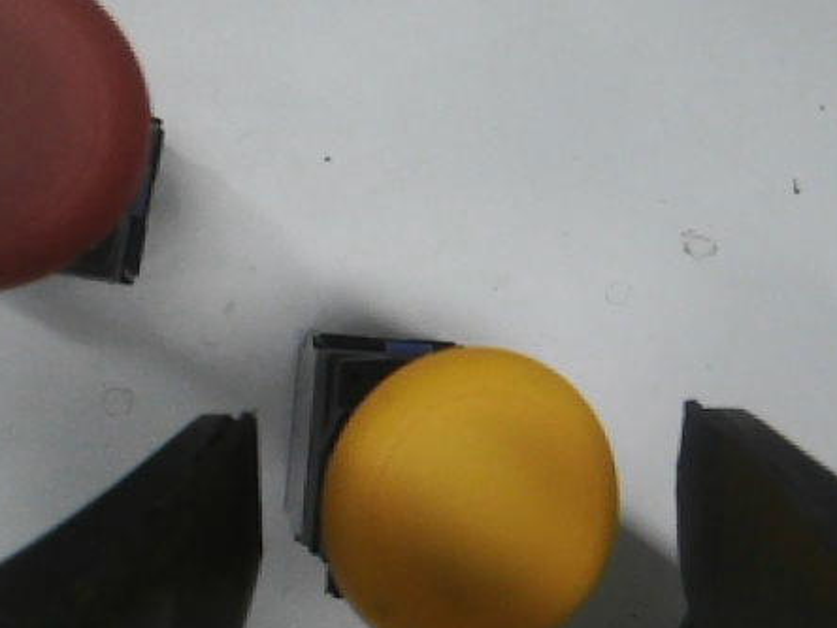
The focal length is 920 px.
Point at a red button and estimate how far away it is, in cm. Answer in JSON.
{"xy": [4, 83], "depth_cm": 10.2}
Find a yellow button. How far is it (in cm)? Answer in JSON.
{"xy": [470, 508], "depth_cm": 11.5}
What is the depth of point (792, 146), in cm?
22.3
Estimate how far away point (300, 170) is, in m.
0.187
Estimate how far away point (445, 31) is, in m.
0.198
